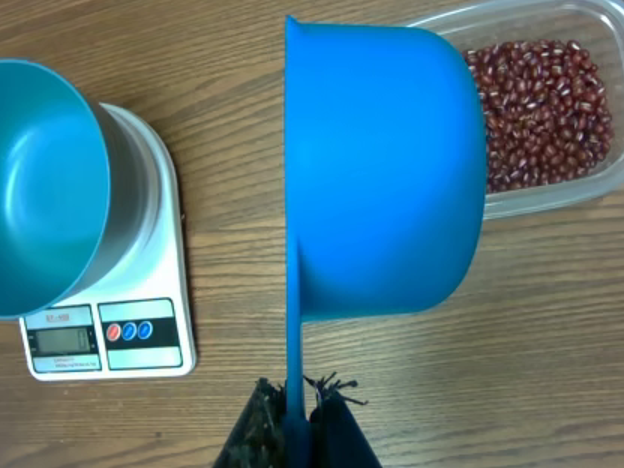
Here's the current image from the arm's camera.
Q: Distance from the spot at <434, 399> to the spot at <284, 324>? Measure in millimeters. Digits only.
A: 121
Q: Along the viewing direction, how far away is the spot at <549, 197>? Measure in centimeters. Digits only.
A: 26.1
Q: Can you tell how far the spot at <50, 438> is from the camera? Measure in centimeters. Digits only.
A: 42.0
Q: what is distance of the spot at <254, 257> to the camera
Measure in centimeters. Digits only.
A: 37.7
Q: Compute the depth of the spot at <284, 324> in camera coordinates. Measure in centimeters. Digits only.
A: 37.1
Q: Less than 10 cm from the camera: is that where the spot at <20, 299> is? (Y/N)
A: N
